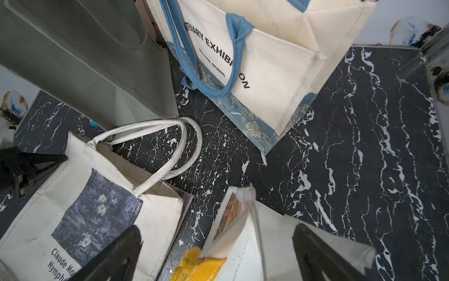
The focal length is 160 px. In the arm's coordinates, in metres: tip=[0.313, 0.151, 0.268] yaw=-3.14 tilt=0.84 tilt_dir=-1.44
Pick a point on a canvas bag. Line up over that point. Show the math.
Canvas bag: pixel (100, 195)
Going straight down, the gripper lands at: (236, 214)
Error right in the image ≈ -0.320 m
Error up in the image ≈ 0.035 m
Image right, in the arm's axes = (cos(yaw), sin(yaw)) = (cos(-3.14), sin(-3.14)) = (-1.000, -0.002)
Image up, in the arm's axes = (-sin(yaw), cos(yaw)) = (0.002, -1.000)
Move = error right × image right + error up × image up = -0.320 × (-1.000, -0.002) + 0.035 × (0.002, -1.000) = (0.320, -0.034) m
Target = tip + move = (0.313, 0.151) + (0.320, -0.034) = (0.633, 0.117) m
Length of the move = √(0.320² + (-0.034)²) = 0.322 m
Lined up before moving (within 0.02 m)? 0.322 ≥ 0.02, so no
